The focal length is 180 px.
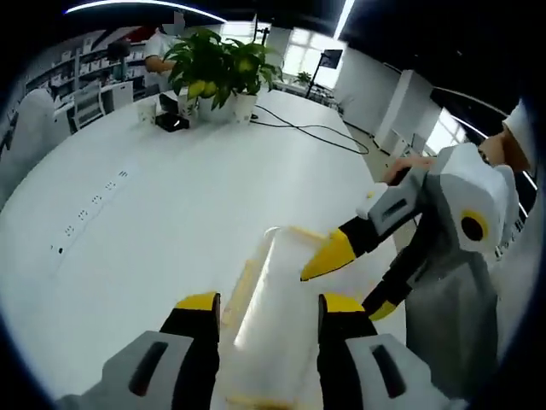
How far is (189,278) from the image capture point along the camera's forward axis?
0.638 ft

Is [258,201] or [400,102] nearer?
[258,201]

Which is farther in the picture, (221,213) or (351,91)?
(351,91)

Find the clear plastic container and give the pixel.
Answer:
(273, 329)

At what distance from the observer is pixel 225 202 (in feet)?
0.969

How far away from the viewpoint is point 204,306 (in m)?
0.086

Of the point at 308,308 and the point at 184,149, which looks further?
the point at 184,149

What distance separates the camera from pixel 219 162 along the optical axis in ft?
1.224

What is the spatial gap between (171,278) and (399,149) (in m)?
3.792

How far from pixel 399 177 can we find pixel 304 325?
0.192 meters

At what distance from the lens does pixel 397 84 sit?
3.085 meters

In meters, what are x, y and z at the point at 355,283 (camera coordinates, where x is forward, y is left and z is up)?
(0.243, -0.133, -0.111)

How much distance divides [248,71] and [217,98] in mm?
123

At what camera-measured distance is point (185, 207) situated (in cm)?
26.8

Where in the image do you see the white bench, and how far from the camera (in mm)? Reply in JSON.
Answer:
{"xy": [153, 213], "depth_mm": 242}

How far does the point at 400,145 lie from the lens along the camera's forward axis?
2606mm

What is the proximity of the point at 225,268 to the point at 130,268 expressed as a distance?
13.3 cm

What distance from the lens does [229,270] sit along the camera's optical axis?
0.712 feet

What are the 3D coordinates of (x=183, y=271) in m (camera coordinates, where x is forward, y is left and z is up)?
(0.199, 0.107, -0.074)

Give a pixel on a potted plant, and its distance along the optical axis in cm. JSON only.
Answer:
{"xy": [220, 73], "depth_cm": 38.4}
